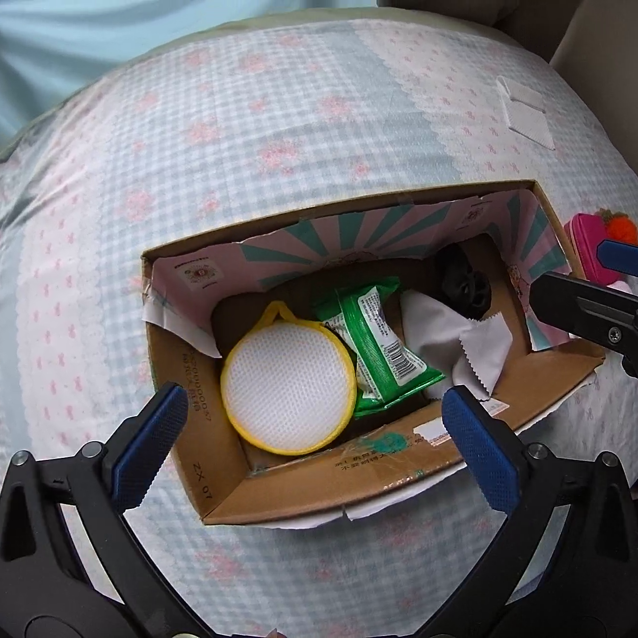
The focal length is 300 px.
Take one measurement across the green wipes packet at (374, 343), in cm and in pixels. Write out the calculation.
Actual size ≈ 9.5 cm
Edges: (348, 288), (401, 400)
Apparent size = √((401 − 348)² + (400 − 288)²) = 124 px
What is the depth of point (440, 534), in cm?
20.7
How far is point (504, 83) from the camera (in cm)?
34.3
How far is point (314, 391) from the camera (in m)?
0.220
